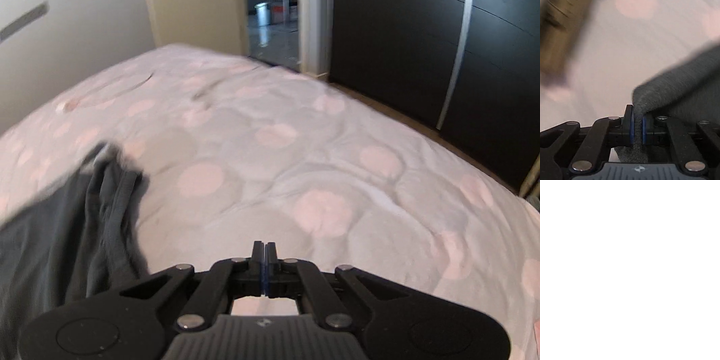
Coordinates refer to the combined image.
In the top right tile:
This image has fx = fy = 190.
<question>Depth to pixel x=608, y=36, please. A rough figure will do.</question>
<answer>28 centimeters</answer>
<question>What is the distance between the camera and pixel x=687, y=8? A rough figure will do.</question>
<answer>29 centimeters</answer>
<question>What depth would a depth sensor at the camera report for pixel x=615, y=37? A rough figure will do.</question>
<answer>28 centimeters</answer>
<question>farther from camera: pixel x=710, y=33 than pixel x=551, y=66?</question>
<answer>Yes</answer>
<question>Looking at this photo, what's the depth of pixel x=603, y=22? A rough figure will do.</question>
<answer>29 centimeters</answer>
